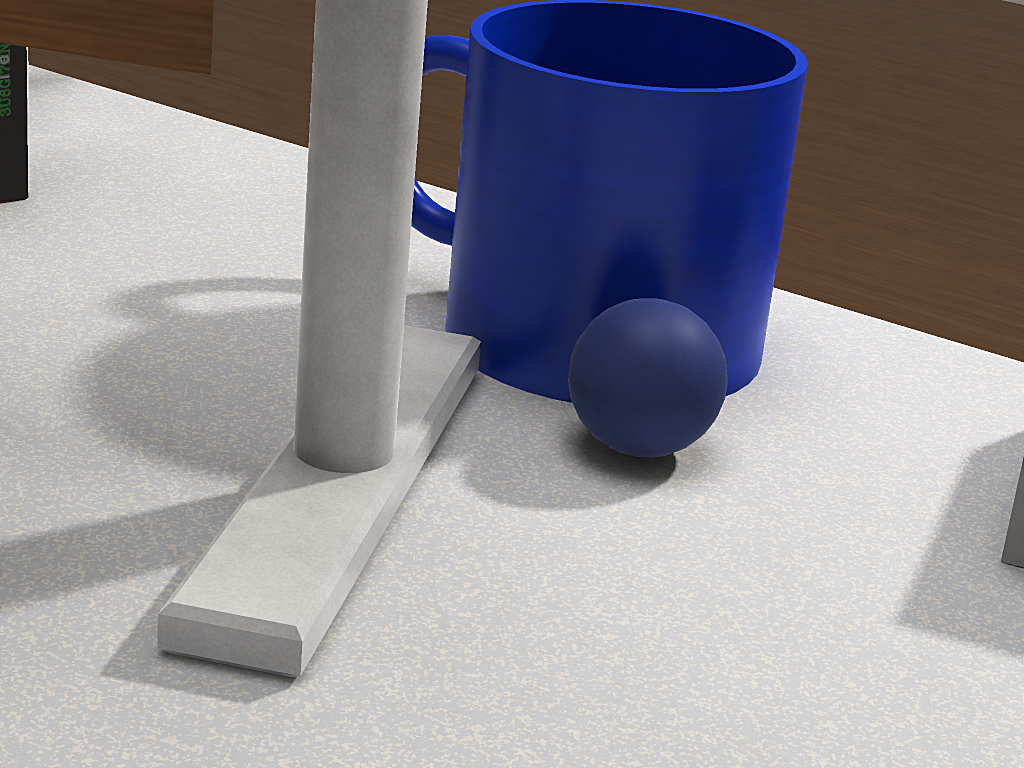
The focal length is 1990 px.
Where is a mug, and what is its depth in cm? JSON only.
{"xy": [613, 177], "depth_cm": 50.3}
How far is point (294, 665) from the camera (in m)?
0.395
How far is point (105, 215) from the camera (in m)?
0.626
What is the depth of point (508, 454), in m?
0.498
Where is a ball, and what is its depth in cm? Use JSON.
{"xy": [647, 377], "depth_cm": 48.0}
